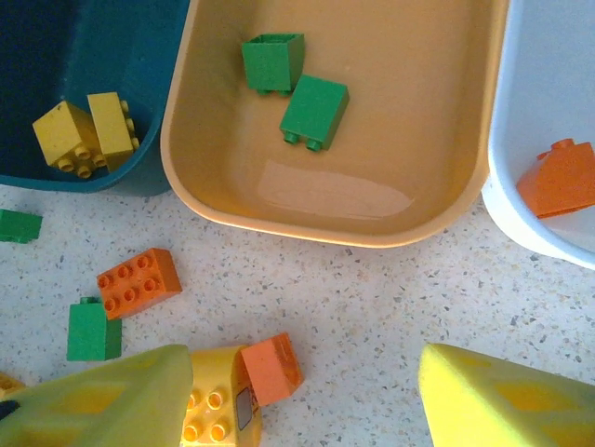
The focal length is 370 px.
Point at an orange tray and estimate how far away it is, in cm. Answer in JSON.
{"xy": [390, 112], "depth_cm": 22.8}
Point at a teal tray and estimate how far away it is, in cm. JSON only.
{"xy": [46, 37], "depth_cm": 28.5}
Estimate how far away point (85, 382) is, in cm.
7.1
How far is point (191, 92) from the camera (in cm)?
20.6
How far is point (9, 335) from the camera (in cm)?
28.2
